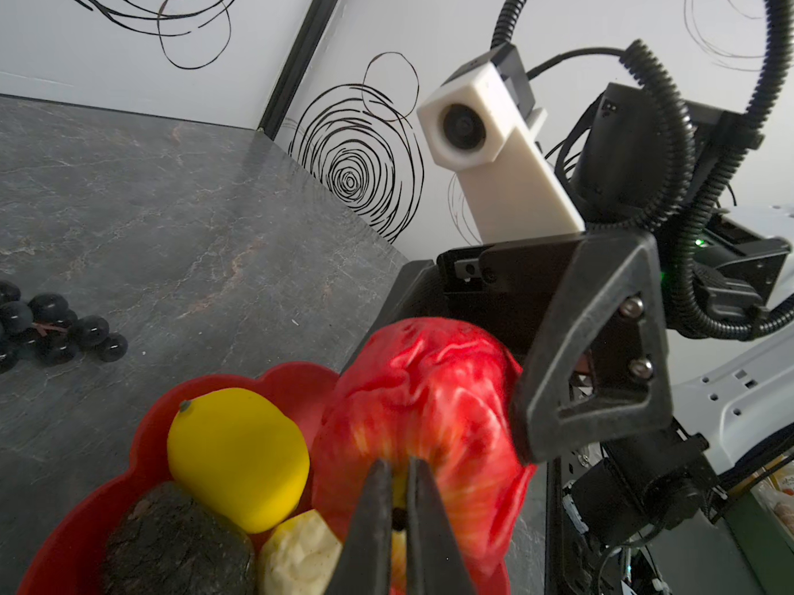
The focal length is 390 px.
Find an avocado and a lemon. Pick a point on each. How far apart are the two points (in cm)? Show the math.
Avocado: at (178, 549), depth ≈ 15.8 cm
Lemon: at (238, 458), depth ≈ 19.7 cm
Offset across the image ≈ 1.8 cm
Depth offset = 19.7 − 15.8 = 3.9 cm
Distance = √(offset across the image² + depth offset²) = √(1.8² + 3.9²) = 4.3 cm
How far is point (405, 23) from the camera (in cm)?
71.6
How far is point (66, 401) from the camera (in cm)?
23.6
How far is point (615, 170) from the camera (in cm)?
21.9
